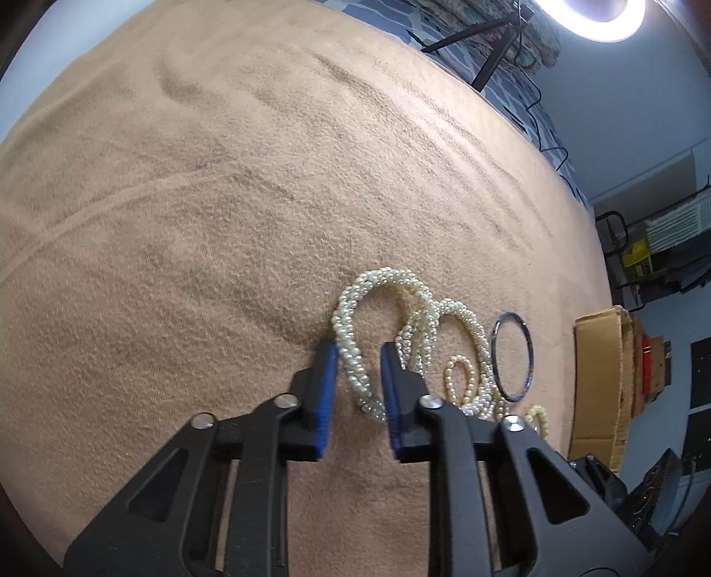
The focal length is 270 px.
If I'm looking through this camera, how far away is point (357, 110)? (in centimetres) The depth is 17.1 centimetres.
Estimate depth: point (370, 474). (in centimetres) Point (370, 474) sits about 10.9 centimetres away.
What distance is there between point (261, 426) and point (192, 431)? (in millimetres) The distance is about 23 millimetres.
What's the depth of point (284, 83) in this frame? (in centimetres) I'd say 14.8 centimetres.
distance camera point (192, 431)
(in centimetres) Roughly 6.2 centimetres from the viewpoint.
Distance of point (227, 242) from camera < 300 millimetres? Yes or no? Yes
